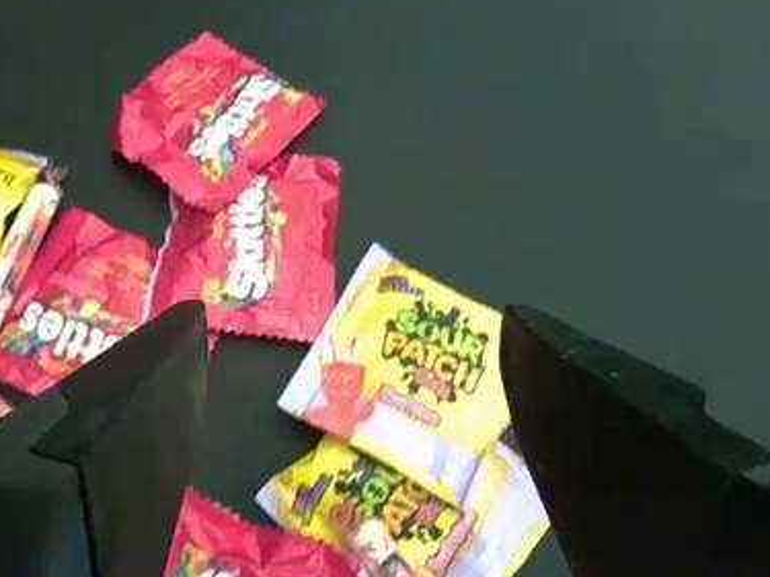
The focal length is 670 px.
From the camera's view, which way would the red packet at (212,113) have to be slid to move it toward the gripper, right or left? Right
Would it be wrong to say the red packet at (212,113) is in the right half of the picture? Yes
